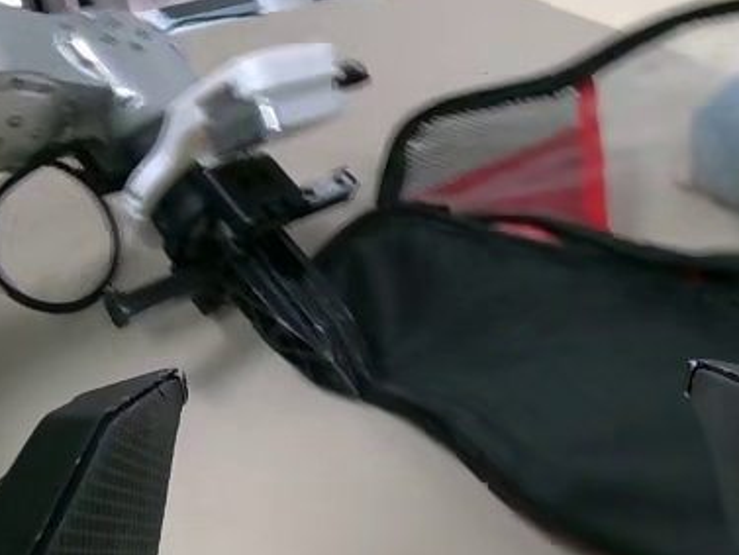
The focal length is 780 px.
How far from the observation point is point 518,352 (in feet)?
1.064

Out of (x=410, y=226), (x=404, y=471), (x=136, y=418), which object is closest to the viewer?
(x=136, y=418)

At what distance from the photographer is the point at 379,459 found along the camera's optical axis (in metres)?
0.284

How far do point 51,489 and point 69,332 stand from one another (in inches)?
11.68

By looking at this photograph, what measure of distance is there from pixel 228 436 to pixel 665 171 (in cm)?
29.4

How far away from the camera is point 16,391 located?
315 mm

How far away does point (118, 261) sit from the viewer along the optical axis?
1.267ft

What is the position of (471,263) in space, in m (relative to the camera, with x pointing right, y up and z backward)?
(0.049, 0.006, -0.369)

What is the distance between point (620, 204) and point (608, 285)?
8.0 cm

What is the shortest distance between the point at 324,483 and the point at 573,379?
0.109m

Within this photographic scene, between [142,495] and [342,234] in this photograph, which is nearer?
[142,495]

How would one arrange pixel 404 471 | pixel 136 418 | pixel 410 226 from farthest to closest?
pixel 410 226, pixel 404 471, pixel 136 418

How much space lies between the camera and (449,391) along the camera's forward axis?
1.009 feet

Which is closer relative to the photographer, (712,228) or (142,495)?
(142,495)

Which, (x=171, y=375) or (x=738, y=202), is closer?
(x=171, y=375)

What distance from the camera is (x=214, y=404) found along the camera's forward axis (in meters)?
0.307

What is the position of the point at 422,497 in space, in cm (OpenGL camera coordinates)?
(1.9, -7.8, -27.0)

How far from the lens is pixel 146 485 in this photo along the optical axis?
0.087 metres

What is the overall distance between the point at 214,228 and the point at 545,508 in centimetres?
17.0

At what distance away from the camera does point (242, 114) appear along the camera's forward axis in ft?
0.959

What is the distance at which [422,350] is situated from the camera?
32.9 cm

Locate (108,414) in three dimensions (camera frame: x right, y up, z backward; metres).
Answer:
(-0.028, -0.015, -0.080)

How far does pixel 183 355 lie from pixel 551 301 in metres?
0.166
